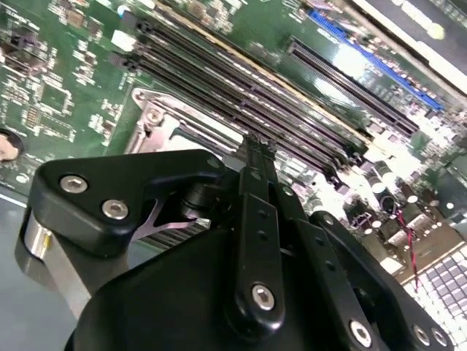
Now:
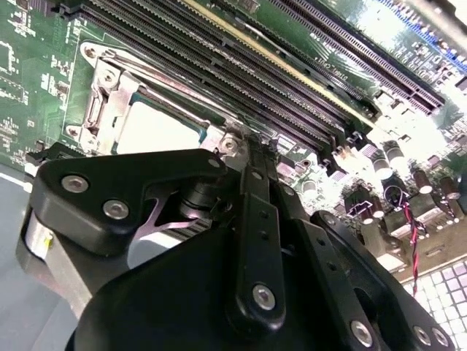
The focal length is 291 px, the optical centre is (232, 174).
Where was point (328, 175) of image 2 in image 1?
[336, 190]
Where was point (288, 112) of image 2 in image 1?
[300, 140]
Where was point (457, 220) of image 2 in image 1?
[439, 224]
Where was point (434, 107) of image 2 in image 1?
[412, 132]
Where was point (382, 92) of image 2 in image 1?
[372, 122]
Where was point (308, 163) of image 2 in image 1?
[315, 183]
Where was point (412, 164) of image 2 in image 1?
[399, 180]
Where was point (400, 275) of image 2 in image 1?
[401, 277]
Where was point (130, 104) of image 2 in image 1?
[169, 138]
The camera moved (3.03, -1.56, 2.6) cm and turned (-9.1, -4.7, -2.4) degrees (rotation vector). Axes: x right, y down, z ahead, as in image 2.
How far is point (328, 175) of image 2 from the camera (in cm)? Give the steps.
In image 1: (336, 190)
Lens distortion: small
Corrected for the turn = (336, 190) rotated by (9.1, 4.7, 2.4) degrees = (364, 148)
Shift in x = 364 − 328 = 36 px
Pixels from centre = 364 − 232 = 132 px
Depth = (focal length × move right − pixels from centre × move ahead) / shift = (291 × 3.03 − 132 × 2.6) / 36 = (881.73 − 343.2) / 36 = 538.53 / 36 = 15.0 cm
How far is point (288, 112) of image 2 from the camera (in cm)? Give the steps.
In image 1: (300, 140)
Lens distortion: small
Corrected for the turn = (300, 140) rotated by (9.1, 4.7, 2.4) degrees = (331, 94)
Shift in x = 331 − 288 = 43 px
Pixels from centre = 331 − 232 = 99 px
Depth = (focal length × move right − pixels from centre × move ahead) / shift = (291 × 3.03 − 99 × 2.6) / 43 = (881.73 − 257.4) / 43 = 624.33 / 43 = 14.5 cm
